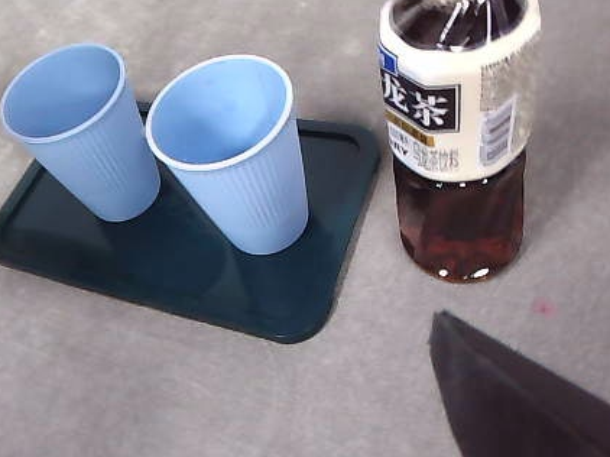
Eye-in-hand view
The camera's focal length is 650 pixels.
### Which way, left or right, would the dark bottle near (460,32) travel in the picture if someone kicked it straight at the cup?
left

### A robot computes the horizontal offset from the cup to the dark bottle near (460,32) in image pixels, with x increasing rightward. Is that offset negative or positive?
positive

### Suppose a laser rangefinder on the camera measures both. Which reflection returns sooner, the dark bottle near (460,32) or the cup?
the dark bottle

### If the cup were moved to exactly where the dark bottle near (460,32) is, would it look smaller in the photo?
no

